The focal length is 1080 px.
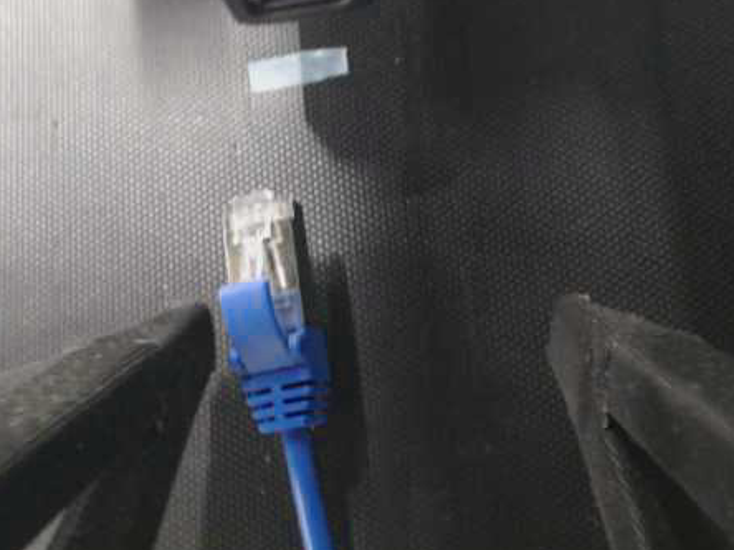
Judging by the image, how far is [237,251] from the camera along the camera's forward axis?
14.7cm

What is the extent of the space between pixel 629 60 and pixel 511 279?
0.036 metres

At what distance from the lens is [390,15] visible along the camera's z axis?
0.160 metres

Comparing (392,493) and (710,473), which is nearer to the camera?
(710,473)

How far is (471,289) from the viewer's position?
153 millimetres

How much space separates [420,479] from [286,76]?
62 mm

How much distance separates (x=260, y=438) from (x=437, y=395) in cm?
2.7

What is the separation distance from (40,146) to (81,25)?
0.019 m

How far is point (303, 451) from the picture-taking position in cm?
14.5

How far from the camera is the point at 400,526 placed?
0.150 m

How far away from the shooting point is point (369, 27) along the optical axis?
0.160m

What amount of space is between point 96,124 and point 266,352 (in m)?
0.047

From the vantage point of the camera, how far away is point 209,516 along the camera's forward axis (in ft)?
0.504

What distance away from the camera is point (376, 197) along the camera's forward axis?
0.514 ft

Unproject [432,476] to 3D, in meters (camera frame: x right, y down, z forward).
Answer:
(0.009, 0.028, 0.150)

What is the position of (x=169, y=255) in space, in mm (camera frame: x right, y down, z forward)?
(-29, -3, 157)

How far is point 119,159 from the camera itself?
0.160 m

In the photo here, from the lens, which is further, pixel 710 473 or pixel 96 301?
pixel 96 301

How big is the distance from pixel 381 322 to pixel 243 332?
0.93 inches

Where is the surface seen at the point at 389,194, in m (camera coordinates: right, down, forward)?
(0.003, -0.012, 0.157)
